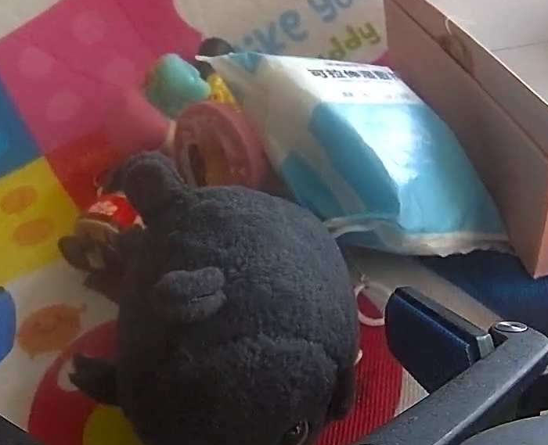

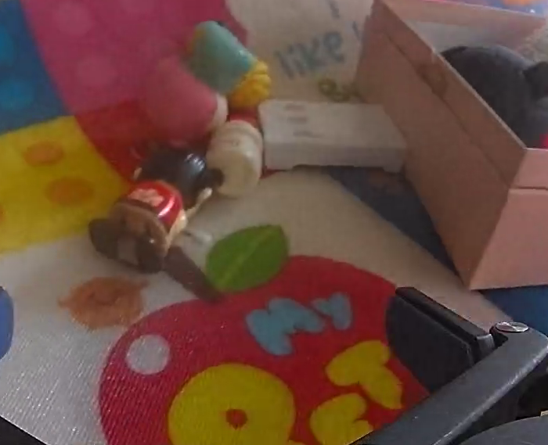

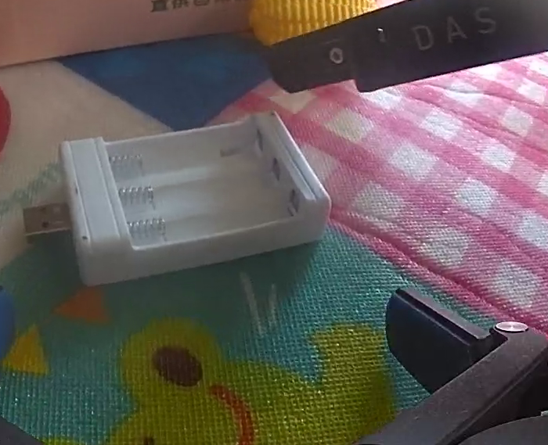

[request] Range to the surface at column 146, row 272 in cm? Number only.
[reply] 16.5
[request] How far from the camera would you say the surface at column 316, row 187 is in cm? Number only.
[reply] 17.8
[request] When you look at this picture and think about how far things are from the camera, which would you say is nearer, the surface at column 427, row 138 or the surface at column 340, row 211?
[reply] surface at column 340, row 211
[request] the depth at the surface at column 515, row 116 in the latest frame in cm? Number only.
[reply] 25.2
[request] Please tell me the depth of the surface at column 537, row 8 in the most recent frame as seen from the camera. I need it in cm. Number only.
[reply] 10.1
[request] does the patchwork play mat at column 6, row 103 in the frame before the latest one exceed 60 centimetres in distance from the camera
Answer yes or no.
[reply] No.
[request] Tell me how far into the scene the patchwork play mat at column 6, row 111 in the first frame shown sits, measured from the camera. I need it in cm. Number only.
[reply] 34.9
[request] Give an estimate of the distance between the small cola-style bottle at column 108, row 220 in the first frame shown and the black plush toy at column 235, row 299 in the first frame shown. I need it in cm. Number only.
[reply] 11.7
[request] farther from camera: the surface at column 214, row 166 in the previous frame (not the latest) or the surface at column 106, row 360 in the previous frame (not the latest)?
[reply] surface at column 214, row 166 in the previous frame (not the latest)
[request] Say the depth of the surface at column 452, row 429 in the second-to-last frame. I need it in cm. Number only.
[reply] 7.2
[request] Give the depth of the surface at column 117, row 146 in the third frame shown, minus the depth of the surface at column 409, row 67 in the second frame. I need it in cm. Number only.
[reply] -11.9
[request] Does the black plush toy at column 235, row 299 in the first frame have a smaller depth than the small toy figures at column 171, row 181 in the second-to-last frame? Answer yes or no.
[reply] Yes.
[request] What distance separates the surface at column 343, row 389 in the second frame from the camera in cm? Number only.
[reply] 19.5
